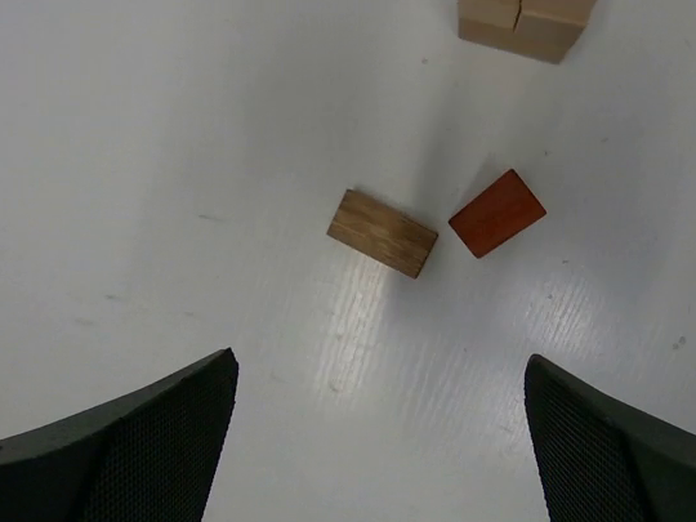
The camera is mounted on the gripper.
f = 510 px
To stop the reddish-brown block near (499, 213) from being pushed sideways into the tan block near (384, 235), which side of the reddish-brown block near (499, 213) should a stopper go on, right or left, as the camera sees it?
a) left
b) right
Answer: a
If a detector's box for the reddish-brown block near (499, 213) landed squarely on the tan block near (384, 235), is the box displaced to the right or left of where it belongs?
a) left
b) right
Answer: a
